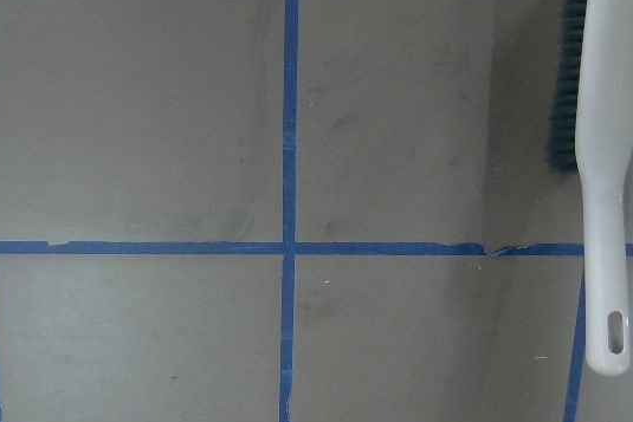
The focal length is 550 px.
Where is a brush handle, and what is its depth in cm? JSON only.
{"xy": [607, 337], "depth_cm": 35.6}
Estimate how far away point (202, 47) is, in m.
0.402
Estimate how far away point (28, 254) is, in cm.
43.5
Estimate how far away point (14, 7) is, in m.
0.397
